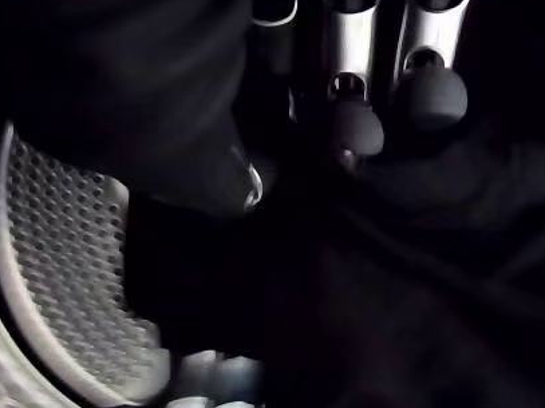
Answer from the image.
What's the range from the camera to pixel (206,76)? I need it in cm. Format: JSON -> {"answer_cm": 6.4}
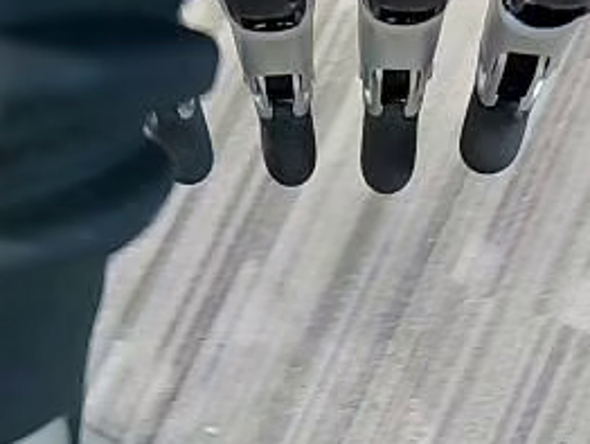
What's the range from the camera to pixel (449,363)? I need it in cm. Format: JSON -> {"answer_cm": 60.3}
